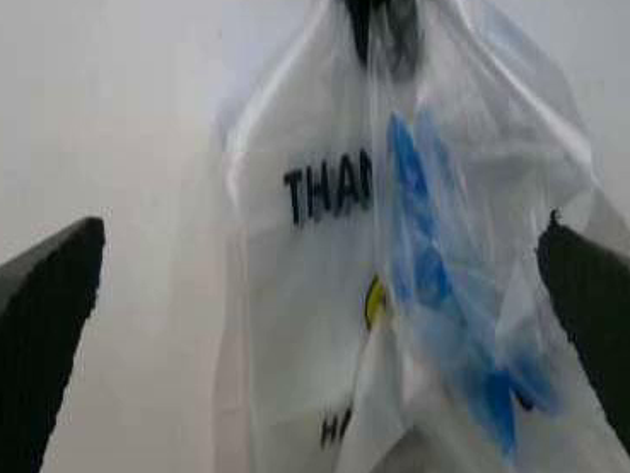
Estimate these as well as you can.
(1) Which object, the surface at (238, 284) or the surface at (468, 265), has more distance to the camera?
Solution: the surface at (468, 265)
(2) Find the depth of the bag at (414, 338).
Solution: ~44.7 cm
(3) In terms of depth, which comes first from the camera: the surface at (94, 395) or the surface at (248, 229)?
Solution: the surface at (248, 229)
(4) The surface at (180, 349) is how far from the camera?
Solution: ~44.5 cm
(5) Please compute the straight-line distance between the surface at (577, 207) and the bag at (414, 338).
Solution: ~15.1 cm
